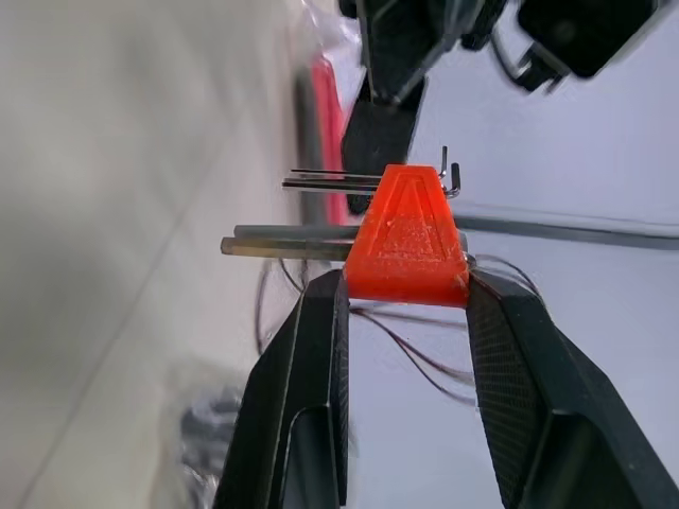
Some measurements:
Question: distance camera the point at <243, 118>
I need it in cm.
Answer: 31.1 cm.

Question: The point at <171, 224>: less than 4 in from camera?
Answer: No.

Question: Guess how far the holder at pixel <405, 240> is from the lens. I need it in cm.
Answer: 10.5 cm.

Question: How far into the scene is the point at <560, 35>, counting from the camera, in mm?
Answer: Maybe 155 mm.

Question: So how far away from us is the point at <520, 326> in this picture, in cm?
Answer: The depth is 7.0 cm.

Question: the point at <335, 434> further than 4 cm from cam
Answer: Yes.

